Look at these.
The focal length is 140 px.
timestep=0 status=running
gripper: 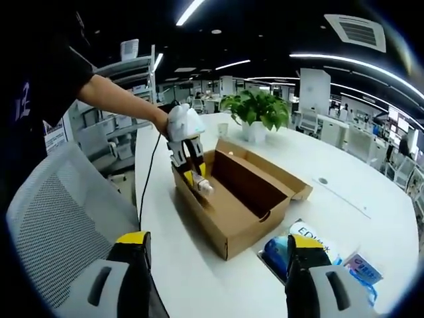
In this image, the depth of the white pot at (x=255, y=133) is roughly 29 in.
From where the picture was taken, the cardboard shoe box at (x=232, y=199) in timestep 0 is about 15 in away.
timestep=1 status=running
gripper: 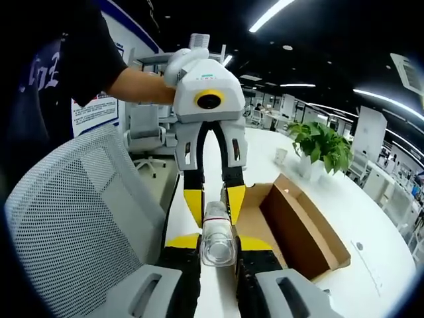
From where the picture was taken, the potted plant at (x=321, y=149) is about 20 in away.
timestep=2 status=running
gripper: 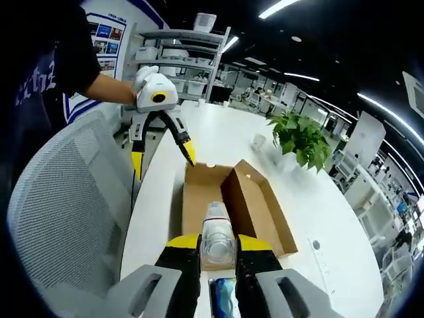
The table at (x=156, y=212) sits 14 in from the camera.
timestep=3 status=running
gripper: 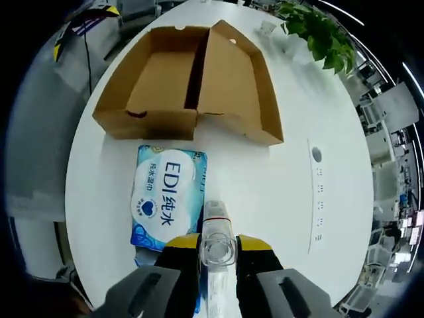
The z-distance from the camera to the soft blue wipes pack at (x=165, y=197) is 6 in.
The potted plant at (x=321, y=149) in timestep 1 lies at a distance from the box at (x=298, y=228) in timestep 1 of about 17 in.
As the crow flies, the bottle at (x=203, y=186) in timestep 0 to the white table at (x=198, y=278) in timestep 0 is 8 in.
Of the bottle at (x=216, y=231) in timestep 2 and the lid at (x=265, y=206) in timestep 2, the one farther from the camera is the lid.
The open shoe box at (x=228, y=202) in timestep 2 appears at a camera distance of 17 in.
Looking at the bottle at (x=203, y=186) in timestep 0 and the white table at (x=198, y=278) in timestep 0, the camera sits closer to the white table.
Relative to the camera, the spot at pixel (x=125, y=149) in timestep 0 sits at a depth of 81 in.
